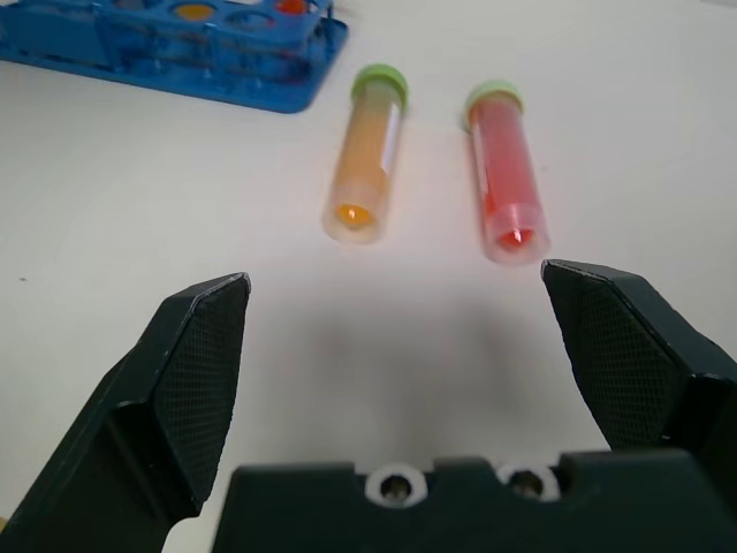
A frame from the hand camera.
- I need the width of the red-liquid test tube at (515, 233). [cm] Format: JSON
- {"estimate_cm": 2.6}
